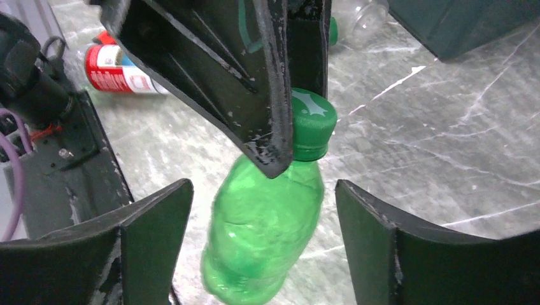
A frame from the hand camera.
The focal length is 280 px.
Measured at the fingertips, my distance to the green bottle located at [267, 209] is 2.8 cm.
